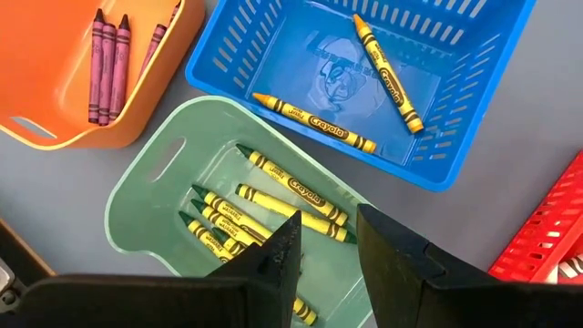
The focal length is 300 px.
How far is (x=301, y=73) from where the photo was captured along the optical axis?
21.0 centimetres

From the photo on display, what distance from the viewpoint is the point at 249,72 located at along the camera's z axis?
0.681 feet

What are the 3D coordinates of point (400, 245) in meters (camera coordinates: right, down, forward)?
(0.026, 0.019, 0.073)

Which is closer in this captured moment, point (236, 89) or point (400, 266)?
point (400, 266)

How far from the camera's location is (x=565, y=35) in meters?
0.192

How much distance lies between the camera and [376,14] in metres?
0.198

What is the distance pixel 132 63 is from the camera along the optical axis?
0.227m

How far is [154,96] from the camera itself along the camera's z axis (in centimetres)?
20.7

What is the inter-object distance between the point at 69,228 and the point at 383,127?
0.248m

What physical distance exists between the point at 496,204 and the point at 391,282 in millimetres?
157

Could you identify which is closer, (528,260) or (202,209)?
(528,260)

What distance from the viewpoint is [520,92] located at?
0.633 ft

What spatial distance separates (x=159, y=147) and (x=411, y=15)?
0.569 ft

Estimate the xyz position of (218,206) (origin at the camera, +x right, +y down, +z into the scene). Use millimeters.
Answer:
(-52, 27, 203)

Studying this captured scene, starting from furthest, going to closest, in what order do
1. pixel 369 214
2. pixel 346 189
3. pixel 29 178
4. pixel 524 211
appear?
pixel 29 178, pixel 524 211, pixel 346 189, pixel 369 214

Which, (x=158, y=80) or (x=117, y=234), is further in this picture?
(x=158, y=80)

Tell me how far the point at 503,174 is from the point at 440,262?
0.540ft

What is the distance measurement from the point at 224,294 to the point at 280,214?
6.68 inches

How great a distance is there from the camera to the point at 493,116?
0.194 metres

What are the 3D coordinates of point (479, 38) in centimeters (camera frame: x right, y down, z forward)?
(10.8, -7.5, 17.0)

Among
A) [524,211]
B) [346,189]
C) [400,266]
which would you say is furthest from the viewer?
[524,211]

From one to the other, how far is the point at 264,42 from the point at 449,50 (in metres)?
0.126

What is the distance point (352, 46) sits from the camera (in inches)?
8.16
